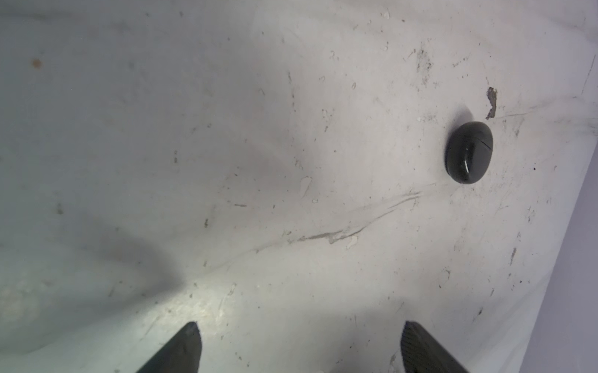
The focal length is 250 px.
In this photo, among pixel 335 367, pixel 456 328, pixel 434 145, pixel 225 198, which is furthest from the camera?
pixel 456 328

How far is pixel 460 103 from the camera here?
0.692 ft

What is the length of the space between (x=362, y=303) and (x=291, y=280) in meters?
0.072

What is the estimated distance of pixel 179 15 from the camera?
3.74 inches

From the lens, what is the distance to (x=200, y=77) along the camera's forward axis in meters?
0.102

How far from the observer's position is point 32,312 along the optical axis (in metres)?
0.085

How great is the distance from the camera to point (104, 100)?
0.087m

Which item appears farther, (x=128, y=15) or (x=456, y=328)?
(x=456, y=328)

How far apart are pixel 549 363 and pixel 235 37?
91.4 centimetres

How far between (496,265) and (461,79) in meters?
0.266

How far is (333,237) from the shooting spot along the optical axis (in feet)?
0.508

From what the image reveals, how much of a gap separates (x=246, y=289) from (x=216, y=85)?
3.63 inches

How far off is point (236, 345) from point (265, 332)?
1.6 cm

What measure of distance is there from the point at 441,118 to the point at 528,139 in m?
0.218

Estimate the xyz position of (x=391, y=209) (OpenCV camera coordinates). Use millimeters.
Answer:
(69, 16, 183)

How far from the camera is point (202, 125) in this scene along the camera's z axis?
10.5cm

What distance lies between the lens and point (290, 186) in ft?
0.434

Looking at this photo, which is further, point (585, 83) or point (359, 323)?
point (585, 83)

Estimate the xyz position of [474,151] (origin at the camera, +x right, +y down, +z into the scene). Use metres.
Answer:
(0.139, -0.026, 0.195)

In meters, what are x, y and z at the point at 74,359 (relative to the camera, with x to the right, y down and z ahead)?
(-0.084, 0.061, 0.093)

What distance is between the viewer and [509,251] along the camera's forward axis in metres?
0.355

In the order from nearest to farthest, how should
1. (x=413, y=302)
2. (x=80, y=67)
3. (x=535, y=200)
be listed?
(x=80, y=67) → (x=413, y=302) → (x=535, y=200)

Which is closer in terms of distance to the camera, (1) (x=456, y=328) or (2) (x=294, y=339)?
(2) (x=294, y=339)
